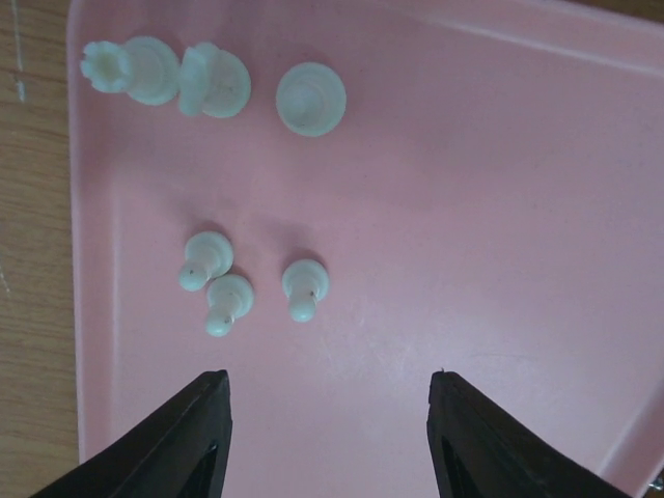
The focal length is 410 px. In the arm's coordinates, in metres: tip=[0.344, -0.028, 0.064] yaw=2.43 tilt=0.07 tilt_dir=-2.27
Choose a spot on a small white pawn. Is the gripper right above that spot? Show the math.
Small white pawn: at (305, 280)
Spot straight below the gripper: (331, 298)
Gap right in the image ≈ -0.008 m
Gap up in the image ≈ 0.009 m
Image right, in the arm's axes = (cos(yaw), sin(yaw)) = (cos(2.43), sin(2.43)) = (-0.757, 0.653)
Image up, in the arm's axes = (-sin(yaw), cos(yaw)) = (-0.653, -0.757)
Move = gap right × image right + gap up × image up = -0.008 × (-0.757, 0.653) + 0.009 × (-0.653, -0.757) = (0.000, -0.012) m
New position = tip + move = (0.344, -0.028) + (0.000, -0.012) = (0.344, -0.040) m
Length of the move = √(0.000² + (-0.012)²) = 0.012 m
Lined up (within 0.02 m)? 0.012 < 0.02, so yes
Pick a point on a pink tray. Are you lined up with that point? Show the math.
Pink tray: at (478, 206)
Spot straight below the gripper: (331, 298)
Gap right in the image ≈ 0.048 m
Gap up in the image ≈ 0.033 m
Image right, in the arm's axes = (cos(yaw), sin(yaw)) = (cos(2.43), sin(2.43)) = (-0.757, 0.653)
Image up, in the arm's axes = (-sin(yaw), cos(yaw)) = (-0.653, -0.757)
Move = gap right × image right + gap up × image up = 0.048 × (-0.757, 0.653) + 0.033 × (-0.653, -0.757) = (-0.058, 0.006) m
New position = tip + move = (0.344, -0.028) + (-0.058, 0.006) = (0.286, -0.022) m
Length of the move = √((-0.058)² + 0.006²) = 0.058 m
Lined up (within 0.02 m)? 0.058 ≥ 0.02, so no
